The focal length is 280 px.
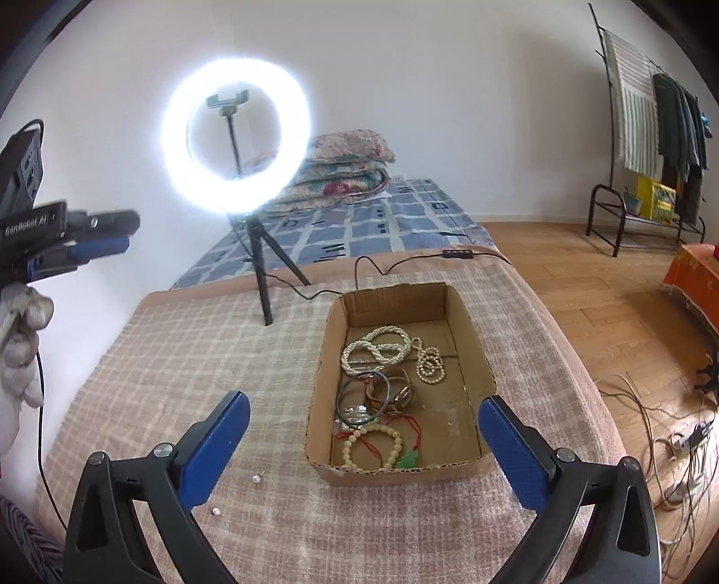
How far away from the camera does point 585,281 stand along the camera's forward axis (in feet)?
3.188

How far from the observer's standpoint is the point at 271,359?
405 mm

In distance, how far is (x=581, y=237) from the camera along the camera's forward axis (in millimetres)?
1333

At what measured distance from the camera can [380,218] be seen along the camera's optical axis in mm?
925

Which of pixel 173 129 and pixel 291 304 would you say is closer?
pixel 173 129

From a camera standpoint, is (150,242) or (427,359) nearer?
(427,359)

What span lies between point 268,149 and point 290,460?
1668 mm

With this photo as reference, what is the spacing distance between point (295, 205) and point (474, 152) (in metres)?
1.118

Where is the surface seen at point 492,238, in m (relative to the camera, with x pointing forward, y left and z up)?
(1.426, -0.753, 0.425)

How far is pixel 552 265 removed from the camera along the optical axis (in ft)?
3.666

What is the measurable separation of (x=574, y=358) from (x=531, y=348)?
8.2 centimetres

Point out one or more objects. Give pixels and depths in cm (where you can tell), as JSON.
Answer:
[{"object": "white pearl necklace", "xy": [375, 348]}, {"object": "brown watch", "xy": [402, 395], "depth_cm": 28.8}, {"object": "checked bedspread", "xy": [189, 360], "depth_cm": 42.9}, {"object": "green pendant", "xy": [408, 459], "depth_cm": 24.3}, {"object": "shallow cardboard box", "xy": [477, 355], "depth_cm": 28.8}, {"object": "tripod", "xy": [258, 253], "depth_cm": 47.0}]

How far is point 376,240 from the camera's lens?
2.496ft

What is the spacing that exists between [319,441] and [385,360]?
5.55 inches

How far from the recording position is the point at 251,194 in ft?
1.333

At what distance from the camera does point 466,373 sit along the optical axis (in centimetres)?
31.5

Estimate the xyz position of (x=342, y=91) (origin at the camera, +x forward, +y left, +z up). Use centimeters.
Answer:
(120.1, 10.8, 125.9)

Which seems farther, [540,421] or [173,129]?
[173,129]
